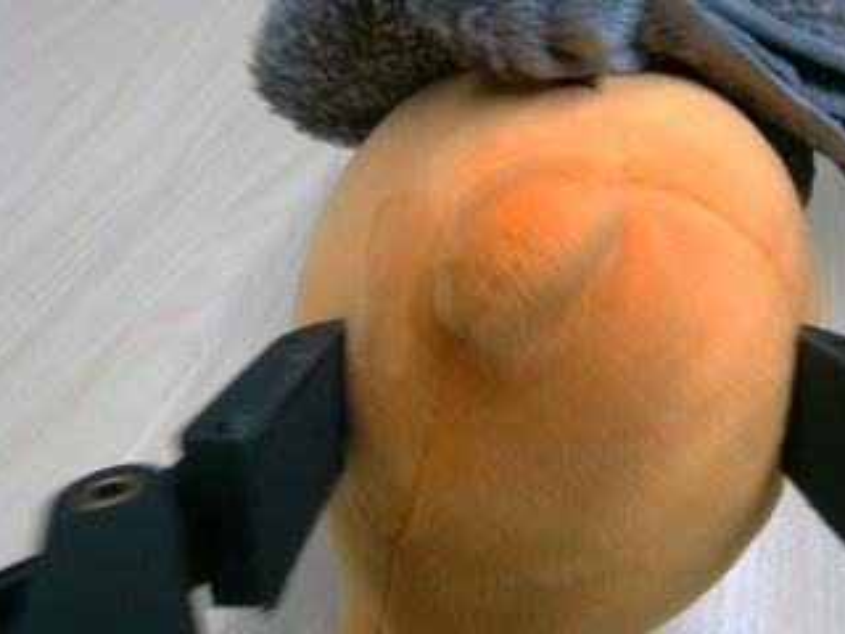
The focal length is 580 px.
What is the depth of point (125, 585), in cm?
4.9
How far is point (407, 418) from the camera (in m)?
0.08
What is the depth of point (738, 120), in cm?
9.0
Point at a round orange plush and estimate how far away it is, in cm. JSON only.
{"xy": [558, 262], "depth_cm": 6.8}
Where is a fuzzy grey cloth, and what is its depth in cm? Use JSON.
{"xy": [822, 64], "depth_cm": 11.7}
